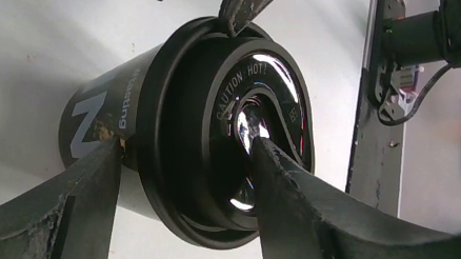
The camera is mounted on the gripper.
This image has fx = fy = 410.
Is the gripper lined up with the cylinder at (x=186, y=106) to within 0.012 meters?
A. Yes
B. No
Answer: B. No
